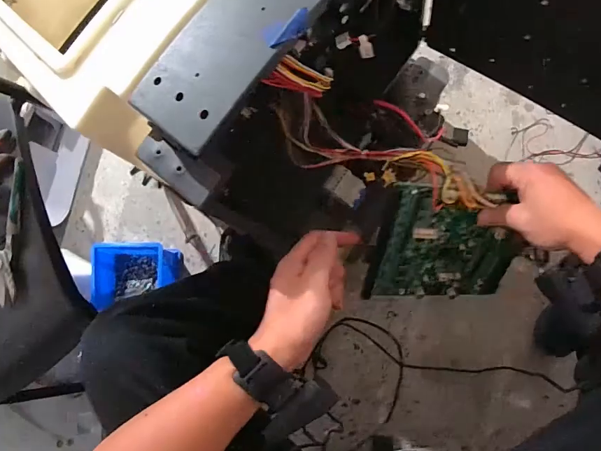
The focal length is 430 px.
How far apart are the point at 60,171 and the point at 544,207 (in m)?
1.16

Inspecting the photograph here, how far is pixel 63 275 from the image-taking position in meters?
0.49

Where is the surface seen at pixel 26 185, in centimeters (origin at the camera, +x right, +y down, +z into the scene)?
(-37.4, -3.9, 49.6)

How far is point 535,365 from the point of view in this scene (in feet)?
2.31

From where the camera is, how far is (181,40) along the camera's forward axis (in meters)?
0.28

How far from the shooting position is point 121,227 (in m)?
0.98

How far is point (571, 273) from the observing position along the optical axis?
0.30 m

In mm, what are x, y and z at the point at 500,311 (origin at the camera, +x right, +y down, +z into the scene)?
(364, 169, 735)

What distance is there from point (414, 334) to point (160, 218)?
598mm

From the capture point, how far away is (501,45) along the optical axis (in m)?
0.44

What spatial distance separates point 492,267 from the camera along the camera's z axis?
43.5cm

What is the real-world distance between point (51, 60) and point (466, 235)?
0.43 meters

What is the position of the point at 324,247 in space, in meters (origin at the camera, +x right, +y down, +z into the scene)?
(0.021, 0.019, 0.376)

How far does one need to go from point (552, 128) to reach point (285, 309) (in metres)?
0.74

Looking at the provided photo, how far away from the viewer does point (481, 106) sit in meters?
0.83

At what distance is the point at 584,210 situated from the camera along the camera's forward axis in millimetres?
303

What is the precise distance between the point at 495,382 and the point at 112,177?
95.2 cm
